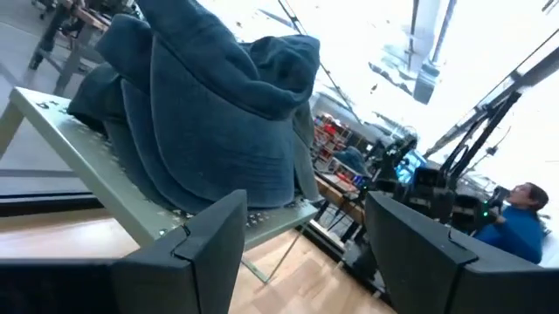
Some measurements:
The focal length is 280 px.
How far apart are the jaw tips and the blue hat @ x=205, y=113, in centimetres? 17.1 cm
